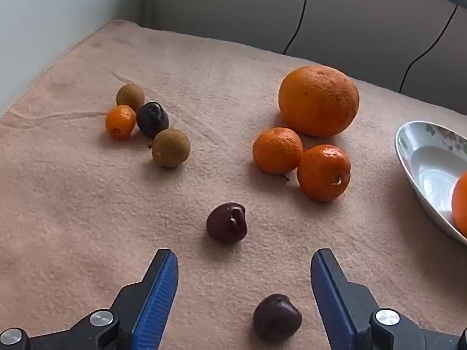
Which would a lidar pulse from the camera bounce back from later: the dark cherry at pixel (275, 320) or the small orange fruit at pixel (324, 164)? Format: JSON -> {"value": "the small orange fruit"}
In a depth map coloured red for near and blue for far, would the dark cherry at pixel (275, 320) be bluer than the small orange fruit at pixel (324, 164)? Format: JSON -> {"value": "no"}
